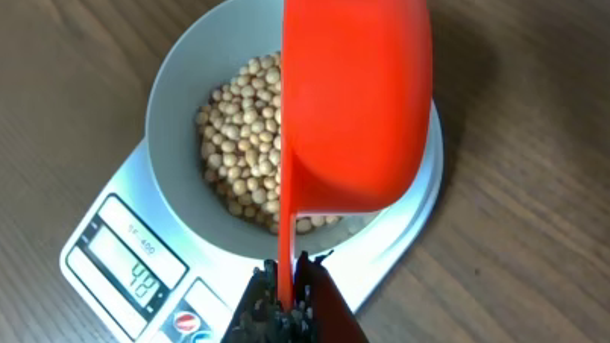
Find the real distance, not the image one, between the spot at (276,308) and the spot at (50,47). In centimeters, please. 32.7 cm
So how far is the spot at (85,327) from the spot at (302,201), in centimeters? 26.0 cm
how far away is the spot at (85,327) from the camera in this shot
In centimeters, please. 30.0 cm
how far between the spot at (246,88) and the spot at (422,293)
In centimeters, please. 14.0 cm
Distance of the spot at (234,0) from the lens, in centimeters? 21.5 cm
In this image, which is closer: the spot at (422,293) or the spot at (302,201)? the spot at (302,201)
